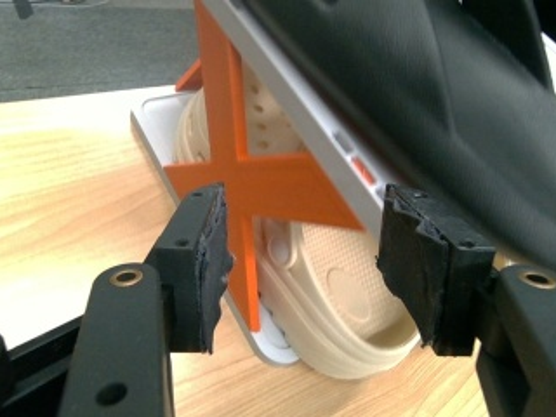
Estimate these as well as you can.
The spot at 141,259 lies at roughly 26.7 cm from the camera.
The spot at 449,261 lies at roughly 7.7 cm from the camera.
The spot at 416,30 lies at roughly 12.4 cm from the camera.
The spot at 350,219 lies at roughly 14.6 cm from the camera.
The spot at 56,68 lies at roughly 113.4 cm from the camera.
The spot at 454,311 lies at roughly 7.9 cm from the camera.
